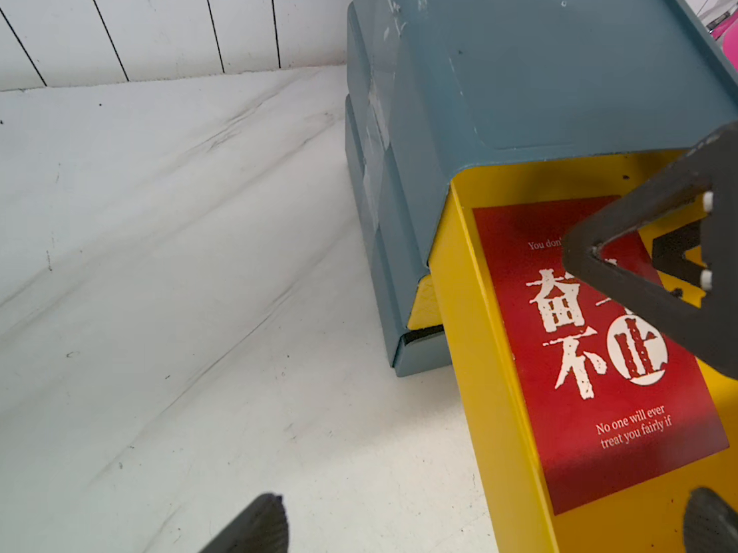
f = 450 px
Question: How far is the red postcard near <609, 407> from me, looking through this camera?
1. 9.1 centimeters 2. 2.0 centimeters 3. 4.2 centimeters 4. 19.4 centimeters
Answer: 4

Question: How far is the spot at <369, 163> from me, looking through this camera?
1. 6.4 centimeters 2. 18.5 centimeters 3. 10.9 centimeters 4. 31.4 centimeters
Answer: 4

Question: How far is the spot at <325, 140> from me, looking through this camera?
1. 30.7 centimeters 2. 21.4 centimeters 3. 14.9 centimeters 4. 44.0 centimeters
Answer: 4

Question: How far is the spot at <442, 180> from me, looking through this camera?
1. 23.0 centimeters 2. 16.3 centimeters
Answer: 2

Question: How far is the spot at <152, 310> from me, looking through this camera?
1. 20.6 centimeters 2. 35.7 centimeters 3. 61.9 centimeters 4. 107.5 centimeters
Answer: 2

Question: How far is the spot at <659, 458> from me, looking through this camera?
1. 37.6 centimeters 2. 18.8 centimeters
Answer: 2

